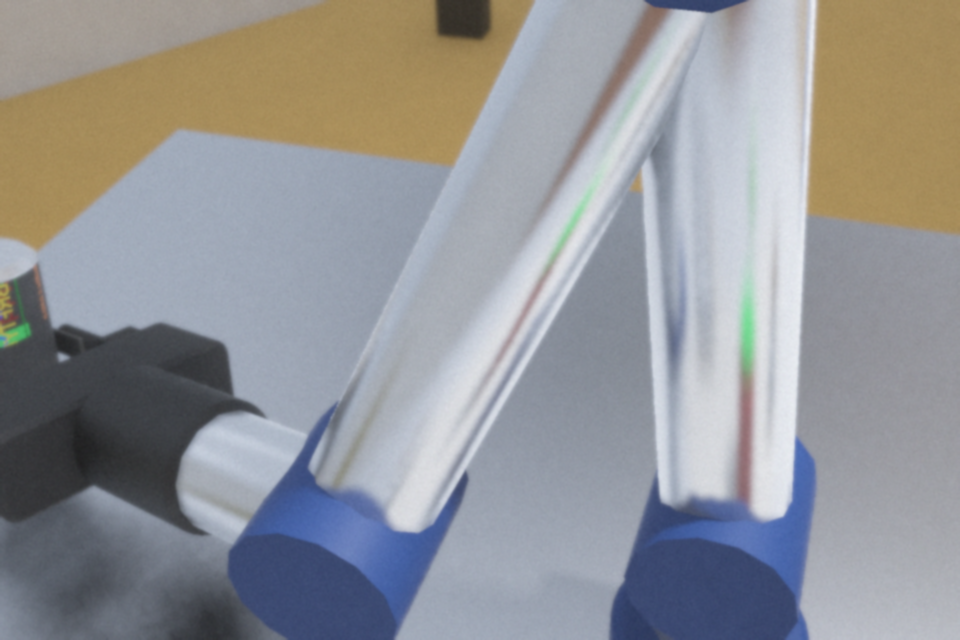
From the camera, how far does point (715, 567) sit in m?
0.381

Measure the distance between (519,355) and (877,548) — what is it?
11.46 inches

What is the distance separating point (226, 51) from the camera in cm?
321.7

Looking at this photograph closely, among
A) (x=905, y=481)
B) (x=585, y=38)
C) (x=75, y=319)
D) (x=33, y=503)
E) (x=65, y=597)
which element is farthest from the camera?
(x=75, y=319)

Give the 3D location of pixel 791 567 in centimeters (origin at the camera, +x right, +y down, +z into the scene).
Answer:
(11.3, 9.0, 38.0)

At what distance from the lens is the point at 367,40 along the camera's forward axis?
3247 millimetres

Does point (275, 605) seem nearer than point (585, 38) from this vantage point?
No

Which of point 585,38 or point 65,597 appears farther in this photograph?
point 65,597

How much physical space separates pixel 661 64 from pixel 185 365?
288 millimetres

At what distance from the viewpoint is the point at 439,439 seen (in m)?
0.337

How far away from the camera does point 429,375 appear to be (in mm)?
325

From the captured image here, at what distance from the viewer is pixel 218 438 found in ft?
1.321

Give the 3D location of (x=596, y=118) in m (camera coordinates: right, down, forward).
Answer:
(0.031, -0.054, 0.282)

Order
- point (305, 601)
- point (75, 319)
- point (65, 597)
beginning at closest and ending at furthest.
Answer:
1. point (305, 601)
2. point (65, 597)
3. point (75, 319)

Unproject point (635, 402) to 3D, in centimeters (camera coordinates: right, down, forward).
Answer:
(9.1, 4.8, 61.6)

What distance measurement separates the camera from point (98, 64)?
3131mm

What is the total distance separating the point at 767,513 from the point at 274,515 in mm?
176

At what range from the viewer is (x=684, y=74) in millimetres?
283

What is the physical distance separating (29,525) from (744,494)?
38.3 centimetres

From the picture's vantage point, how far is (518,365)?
333mm

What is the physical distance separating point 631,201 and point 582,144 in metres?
0.516

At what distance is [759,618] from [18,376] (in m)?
0.358

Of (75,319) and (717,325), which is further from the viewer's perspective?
(75,319)
